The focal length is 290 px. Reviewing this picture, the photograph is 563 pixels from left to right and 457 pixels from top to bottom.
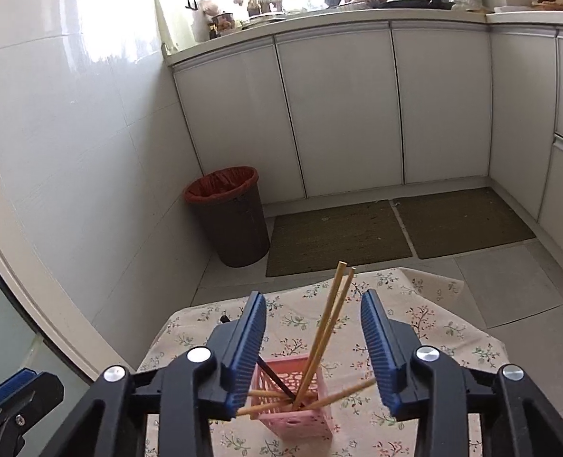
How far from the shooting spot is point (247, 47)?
873 mm

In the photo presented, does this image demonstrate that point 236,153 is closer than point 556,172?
No

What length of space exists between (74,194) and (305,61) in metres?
0.812

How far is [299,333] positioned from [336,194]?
0.824m

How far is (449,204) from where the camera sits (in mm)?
1059

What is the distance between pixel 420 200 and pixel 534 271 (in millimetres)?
580

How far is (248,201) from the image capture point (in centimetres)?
94.4

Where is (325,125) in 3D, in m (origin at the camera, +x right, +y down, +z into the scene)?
(0.154, -0.376, 1.009)

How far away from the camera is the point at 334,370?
0.376 metres

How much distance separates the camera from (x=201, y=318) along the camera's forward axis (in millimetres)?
514

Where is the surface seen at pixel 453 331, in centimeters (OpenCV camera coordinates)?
(25.0, 15.5, 35.8)

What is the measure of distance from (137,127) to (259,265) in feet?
2.039

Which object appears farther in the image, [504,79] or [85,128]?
[504,79]

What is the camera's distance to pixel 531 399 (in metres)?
0.043

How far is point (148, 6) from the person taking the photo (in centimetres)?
74.0

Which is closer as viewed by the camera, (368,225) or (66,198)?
(66,198)

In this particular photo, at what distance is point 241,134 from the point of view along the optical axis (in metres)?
1.061
